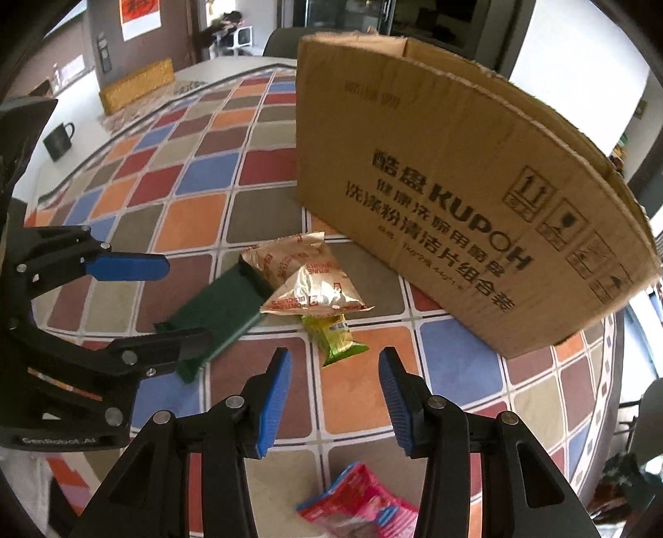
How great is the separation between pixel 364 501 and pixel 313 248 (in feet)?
0.552

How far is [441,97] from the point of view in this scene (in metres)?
0.080

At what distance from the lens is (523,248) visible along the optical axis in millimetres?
101

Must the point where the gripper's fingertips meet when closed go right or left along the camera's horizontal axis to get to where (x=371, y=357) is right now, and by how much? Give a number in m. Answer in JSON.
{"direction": "right", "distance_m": 0.024}

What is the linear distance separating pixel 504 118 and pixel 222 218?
22.7 centimetres

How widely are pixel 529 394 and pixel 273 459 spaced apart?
0.208 m

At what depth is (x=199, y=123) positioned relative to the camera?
31.3 cm

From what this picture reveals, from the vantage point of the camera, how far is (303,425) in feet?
0.471

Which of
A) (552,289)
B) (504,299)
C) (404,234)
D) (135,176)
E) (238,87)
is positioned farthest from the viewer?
(238,87)

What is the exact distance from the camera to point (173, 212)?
8.56 inches

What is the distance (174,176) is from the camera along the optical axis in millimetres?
245

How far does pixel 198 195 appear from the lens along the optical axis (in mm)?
230

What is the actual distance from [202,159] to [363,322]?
0.275 meters

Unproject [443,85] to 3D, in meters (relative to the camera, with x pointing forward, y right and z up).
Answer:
(0.075, 0.045, 0.083)

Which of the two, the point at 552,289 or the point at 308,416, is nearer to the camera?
the point at 552,289

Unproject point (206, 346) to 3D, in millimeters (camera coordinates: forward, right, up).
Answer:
(117, -66, -31)

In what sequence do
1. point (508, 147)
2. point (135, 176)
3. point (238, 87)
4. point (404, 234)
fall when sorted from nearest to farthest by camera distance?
point (508, 147), point (404, 234), point (135, 176), point (238, 87)

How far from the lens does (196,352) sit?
0.373ft

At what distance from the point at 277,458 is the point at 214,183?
0.262 metres

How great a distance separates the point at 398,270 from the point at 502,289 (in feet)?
0.273

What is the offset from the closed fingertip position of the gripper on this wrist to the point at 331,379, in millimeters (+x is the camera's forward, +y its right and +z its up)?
(30, -3, -25)

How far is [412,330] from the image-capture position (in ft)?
0.589

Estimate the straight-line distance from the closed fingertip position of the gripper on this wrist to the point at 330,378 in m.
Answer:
0.039

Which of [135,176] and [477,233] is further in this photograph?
[135,176]

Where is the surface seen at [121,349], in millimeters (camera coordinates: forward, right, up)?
(73, -85, -25)

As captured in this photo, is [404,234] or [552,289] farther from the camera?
[404,234]

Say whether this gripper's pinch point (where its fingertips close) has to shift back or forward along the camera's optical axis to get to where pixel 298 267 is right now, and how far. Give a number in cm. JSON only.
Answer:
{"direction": "forward", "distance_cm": 2.0}
